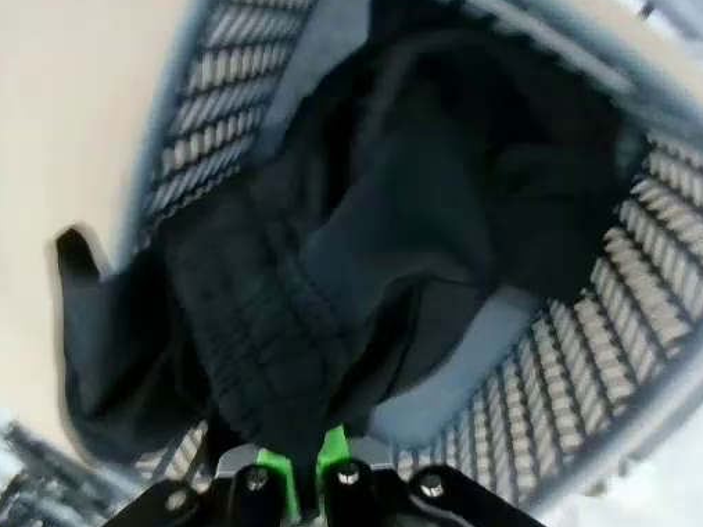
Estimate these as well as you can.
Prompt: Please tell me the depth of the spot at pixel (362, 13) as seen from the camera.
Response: 0.244 metres.

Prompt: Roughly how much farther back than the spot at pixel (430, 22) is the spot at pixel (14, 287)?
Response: 0.150 metres.

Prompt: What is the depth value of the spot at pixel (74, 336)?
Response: 0.209 metres.

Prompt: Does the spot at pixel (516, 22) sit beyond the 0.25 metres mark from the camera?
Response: No.

